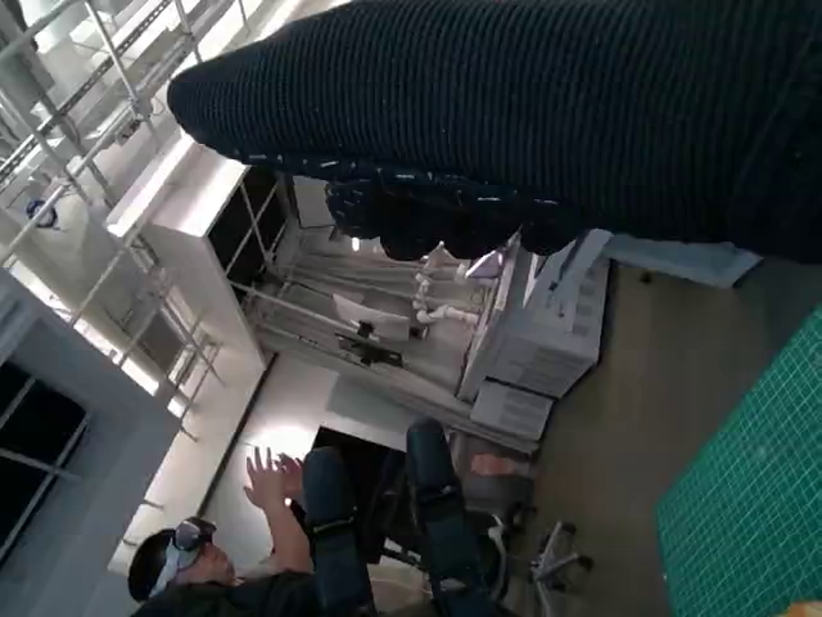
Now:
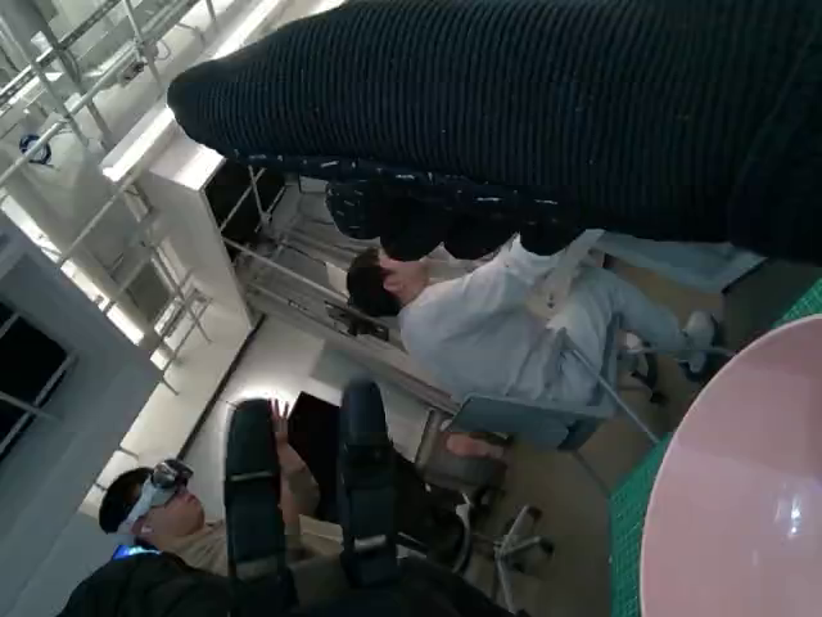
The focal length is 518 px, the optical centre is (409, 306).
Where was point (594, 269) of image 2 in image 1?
[601, 276]
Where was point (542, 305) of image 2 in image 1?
[553, 316]
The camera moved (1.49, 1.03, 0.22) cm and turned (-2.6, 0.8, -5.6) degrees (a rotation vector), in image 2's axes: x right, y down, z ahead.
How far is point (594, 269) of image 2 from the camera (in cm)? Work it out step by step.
In image 1: (601, 276)
Lens distortion: small
Corrected for the turn = (601, 276) rotated by (2.6, -0.8, 5.6) degrees = (597, 271)
Parallax in x = 597 − 594 = 3 px, too small to triangulate
Depth by eye ≈ 143.7 cm
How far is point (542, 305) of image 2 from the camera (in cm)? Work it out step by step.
In image 1: (553, 316)
Lens distortion: small
Corrected for the turn = (553, 316) rotated by (2.6, -0.8, 5.6) degrees = (545, 306)
Parallax in x = 545 − 542 = 3 px, too small to triangulate
Depth by eye ≈ 146.0 cm
